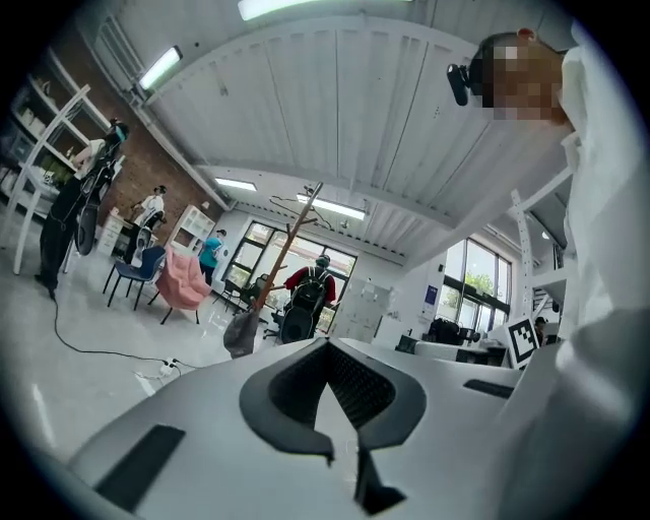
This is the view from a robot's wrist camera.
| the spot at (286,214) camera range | 4.2m |
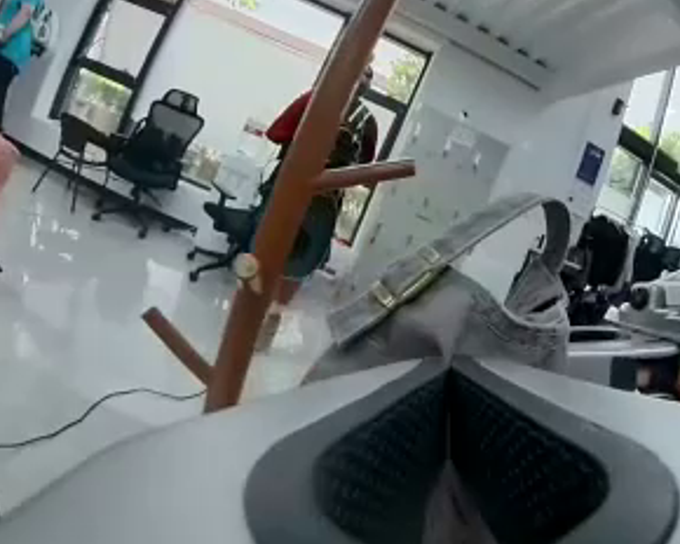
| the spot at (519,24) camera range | 2.3m |
